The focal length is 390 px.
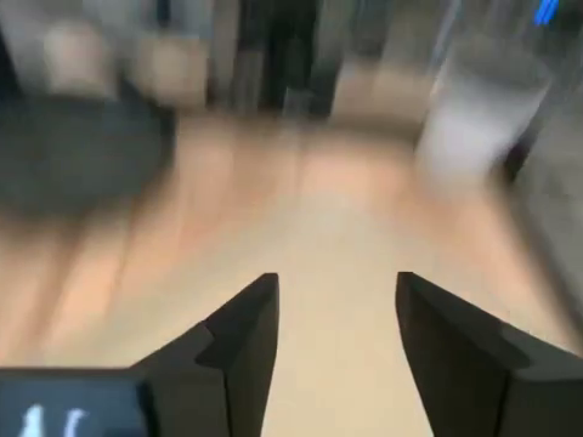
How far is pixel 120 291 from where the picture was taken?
35.5 cm

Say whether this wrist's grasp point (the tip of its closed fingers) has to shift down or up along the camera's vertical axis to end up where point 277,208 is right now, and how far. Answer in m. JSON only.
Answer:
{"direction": "up", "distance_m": 0.030}

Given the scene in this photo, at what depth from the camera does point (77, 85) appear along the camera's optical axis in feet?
1.745

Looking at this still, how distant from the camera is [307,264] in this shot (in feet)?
1.316

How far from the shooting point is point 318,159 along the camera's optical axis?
0.504 meters

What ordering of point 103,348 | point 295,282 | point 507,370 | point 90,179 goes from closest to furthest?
1. point 507,370
2. point 103,348
3. point 295,282
4. point 90,179

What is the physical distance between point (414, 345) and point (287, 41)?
0.343 m

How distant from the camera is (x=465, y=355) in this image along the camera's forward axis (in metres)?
0.068

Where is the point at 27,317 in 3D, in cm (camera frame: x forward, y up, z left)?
(33.2, -8.4, 22.5)

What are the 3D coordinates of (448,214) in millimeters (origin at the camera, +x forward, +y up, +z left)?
(471, 5, -192)

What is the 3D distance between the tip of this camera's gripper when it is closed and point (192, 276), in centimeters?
29.0

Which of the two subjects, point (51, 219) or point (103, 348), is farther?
point (51, 219)

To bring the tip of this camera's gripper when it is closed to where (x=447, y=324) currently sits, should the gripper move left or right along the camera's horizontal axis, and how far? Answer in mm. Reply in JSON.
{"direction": "right", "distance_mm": 17}

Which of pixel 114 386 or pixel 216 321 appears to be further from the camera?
pixel 216 321

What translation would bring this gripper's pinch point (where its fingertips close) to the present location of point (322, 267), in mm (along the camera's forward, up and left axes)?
(291, -32, -19)

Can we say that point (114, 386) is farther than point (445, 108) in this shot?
No

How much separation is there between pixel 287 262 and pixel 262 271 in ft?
0.089

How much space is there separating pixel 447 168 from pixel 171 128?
0.370 meters

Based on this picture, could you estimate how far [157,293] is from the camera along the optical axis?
1.181 feet

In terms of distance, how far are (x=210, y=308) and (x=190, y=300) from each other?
2.1 centimetres

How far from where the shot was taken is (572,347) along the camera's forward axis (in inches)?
14.78

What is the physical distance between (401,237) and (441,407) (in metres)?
0.372

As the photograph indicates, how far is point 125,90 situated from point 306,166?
0.275 m

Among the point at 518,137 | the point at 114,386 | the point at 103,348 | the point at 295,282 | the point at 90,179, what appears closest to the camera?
the point at 114,386

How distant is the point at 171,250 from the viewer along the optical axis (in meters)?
0.390

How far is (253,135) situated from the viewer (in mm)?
518

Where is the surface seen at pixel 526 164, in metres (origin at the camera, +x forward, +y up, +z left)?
(0.545, 0.077, -0.334)
